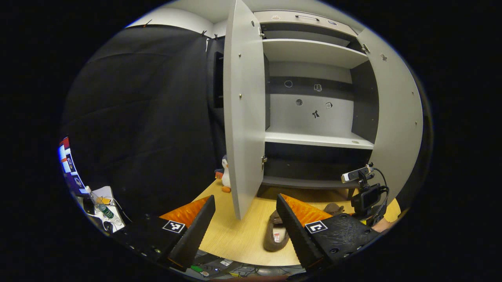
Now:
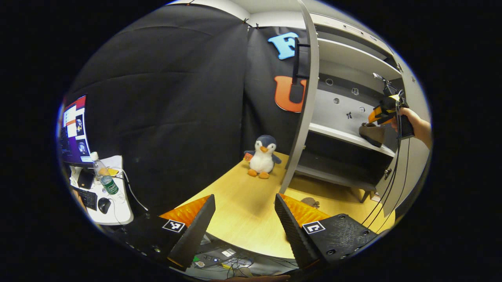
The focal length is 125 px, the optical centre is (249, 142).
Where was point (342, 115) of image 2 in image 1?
[307, 115]
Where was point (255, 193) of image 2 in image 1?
[230, 208]
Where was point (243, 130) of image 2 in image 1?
[216, 148]
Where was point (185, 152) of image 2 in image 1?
[164, 176]
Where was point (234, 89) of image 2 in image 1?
[198, 108]
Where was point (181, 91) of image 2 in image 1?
[148, 119]
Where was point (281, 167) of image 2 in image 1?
hidden
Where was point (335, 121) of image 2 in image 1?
[300, 124]
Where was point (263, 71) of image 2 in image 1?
hidden
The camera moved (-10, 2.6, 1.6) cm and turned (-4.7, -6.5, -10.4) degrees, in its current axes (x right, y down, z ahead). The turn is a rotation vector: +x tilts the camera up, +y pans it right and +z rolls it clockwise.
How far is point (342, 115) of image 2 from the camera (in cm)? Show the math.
Same point in image 1: (307, 115)
Lens distortion: too large to triangulate
Estimated depth ≈ 52.3 cm
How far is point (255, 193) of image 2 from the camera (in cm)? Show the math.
Same point in image 1: (230, 208)
Lens distortion: too large to triangulate
Estimated depth ≈ 44.8 cm
